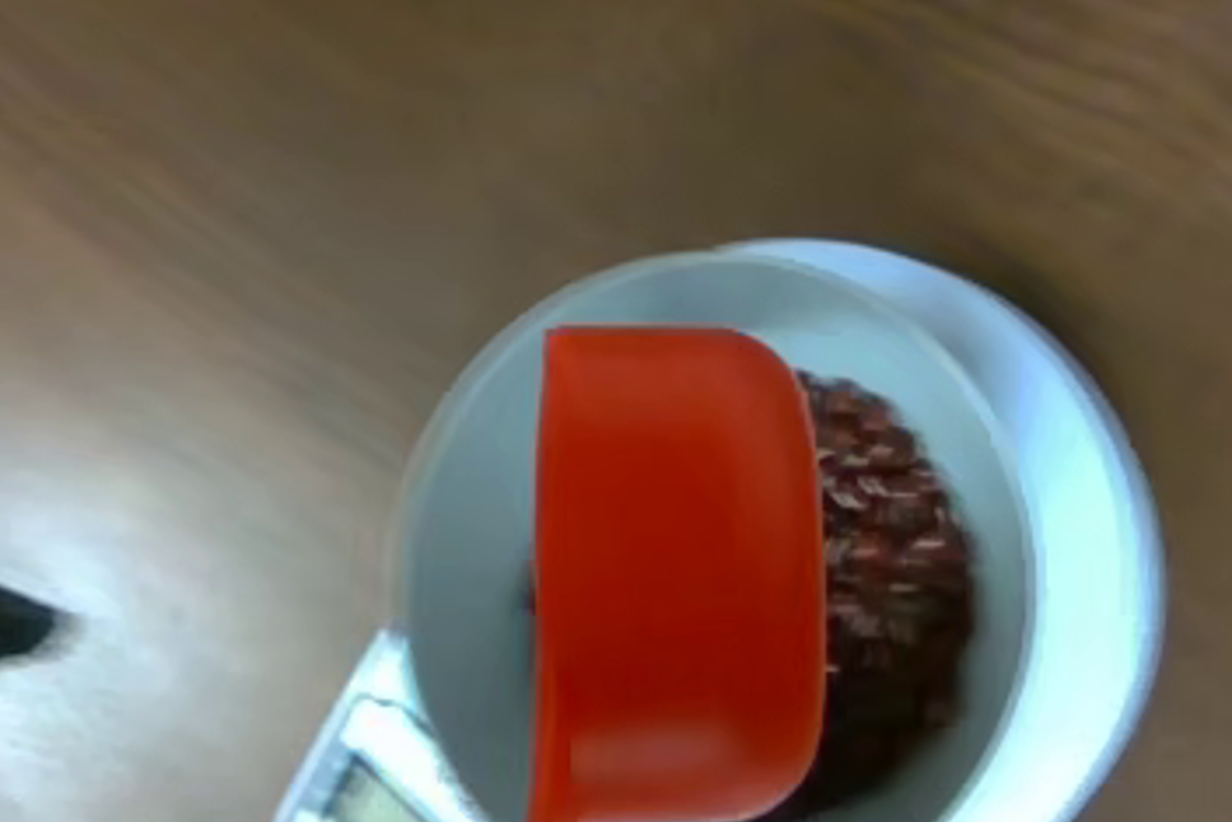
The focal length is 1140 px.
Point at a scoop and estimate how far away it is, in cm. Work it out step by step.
Position in the image: (684, 571)
Opposite edges: (540, 609), (820, 617)
Size in pixels = √((820 − 540)² + (617 − 609)²) = 280 px
Actual size ≈ 3.0 cm
Depth = focal length × actual size / size in pixels = 1140 × 3.0 / 280 = 12.2 cm
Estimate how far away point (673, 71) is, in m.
0.31
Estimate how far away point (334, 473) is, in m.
0.34
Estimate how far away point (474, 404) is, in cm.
22.6
